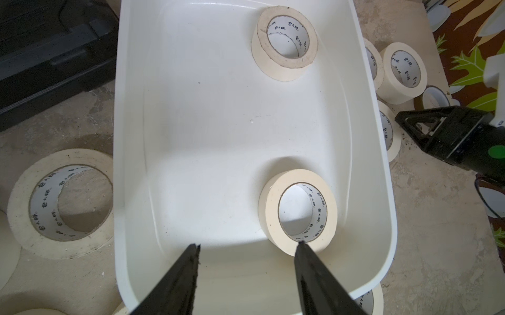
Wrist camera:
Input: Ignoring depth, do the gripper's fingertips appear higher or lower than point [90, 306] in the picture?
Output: higher
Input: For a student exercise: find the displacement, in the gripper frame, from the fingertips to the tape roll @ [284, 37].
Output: 6.8 cm right, 12.4 cm up, 34.8 cm forward
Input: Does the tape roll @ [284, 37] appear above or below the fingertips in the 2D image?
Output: above
